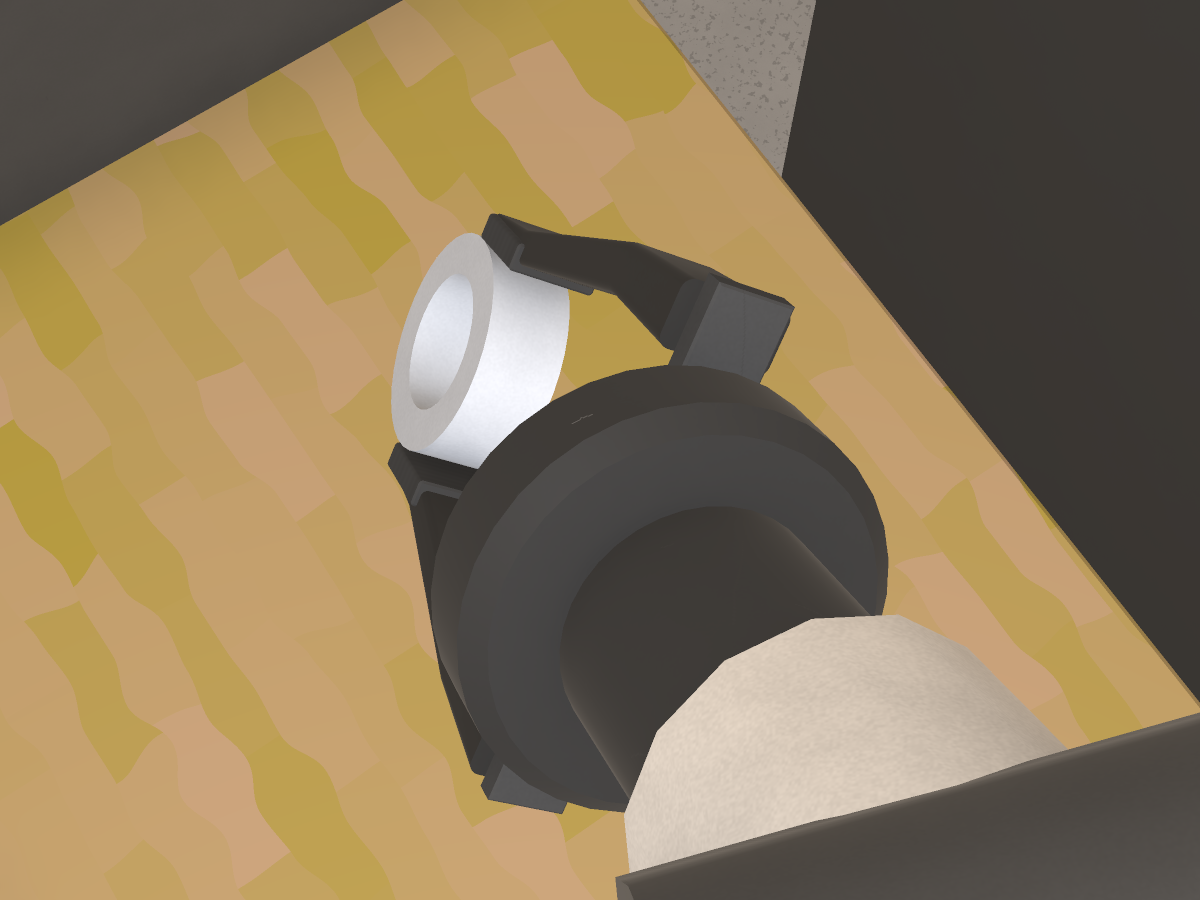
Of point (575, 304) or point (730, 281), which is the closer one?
point (730, 281)

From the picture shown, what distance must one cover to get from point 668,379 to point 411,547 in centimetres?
36.7

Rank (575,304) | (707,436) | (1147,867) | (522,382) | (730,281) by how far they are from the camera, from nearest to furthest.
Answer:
(1147,867)
(707,436)
(730,281)
(522,382)
(575,304)

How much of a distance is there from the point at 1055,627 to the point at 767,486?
0.377 m

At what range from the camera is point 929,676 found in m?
0.294

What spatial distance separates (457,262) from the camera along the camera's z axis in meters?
0.480

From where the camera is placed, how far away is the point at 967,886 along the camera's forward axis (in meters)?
0.237

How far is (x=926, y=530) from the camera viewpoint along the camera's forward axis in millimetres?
725

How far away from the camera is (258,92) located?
0.783m

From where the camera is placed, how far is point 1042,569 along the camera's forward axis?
2.362 ft

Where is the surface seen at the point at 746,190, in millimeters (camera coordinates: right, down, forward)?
(54, -95, 771)

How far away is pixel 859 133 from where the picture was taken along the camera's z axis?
1.112m

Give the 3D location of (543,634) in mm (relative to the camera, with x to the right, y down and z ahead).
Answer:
(-10, 31, 358)

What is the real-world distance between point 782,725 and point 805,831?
0.096ft

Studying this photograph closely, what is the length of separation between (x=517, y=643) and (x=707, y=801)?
0.076 metres

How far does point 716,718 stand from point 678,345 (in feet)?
0.327

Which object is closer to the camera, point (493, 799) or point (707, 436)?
point (707, 436)

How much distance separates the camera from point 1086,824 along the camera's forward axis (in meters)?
0.243

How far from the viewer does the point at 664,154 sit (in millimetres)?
776

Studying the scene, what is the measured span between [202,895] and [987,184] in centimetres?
53.5

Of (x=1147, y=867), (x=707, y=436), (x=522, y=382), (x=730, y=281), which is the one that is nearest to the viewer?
(x=1147, y=867)

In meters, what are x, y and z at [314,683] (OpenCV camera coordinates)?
(-0.095, 0.078, 0.702)
